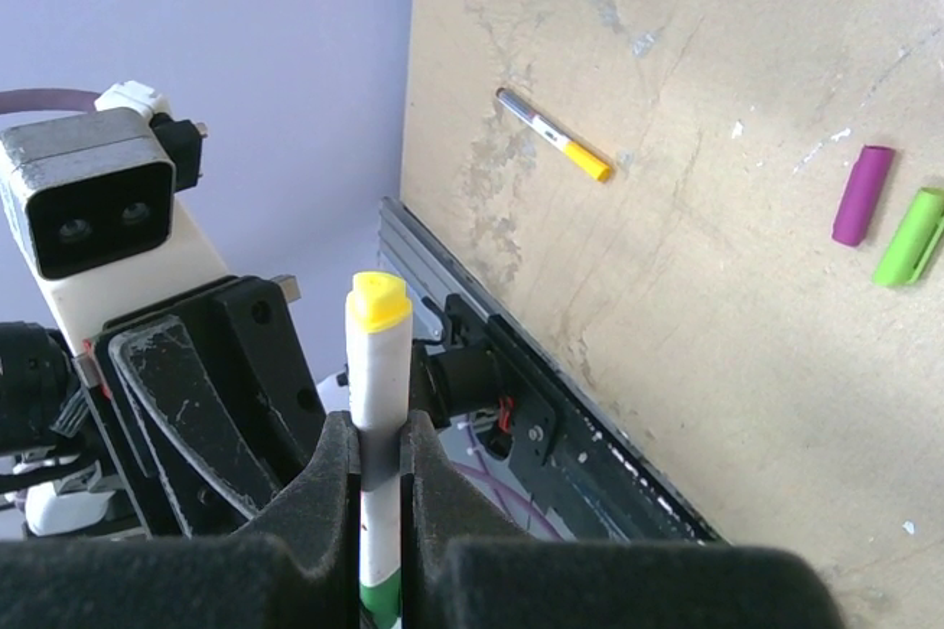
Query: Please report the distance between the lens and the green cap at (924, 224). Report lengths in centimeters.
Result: approximately 24.9 cm
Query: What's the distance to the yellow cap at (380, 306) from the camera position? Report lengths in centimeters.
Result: approximately 11.6 cm
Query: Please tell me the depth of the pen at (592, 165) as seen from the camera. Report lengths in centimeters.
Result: approximately 41.9 cm
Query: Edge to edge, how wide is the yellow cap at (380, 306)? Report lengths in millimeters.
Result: approximately 11 mm
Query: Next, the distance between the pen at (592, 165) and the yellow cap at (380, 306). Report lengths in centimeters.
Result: approximately 35.4 cm
